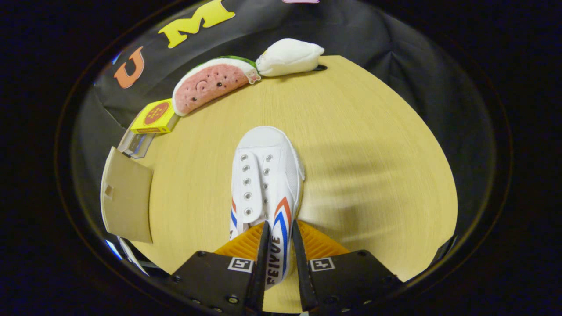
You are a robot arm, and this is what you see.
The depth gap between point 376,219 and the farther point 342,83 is 15.5 cm.
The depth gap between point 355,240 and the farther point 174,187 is 10.9 cm.
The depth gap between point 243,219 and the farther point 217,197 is 7.0 cm.
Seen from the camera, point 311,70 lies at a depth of 32.1 cm.
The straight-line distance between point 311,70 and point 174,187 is 49.1 cm.
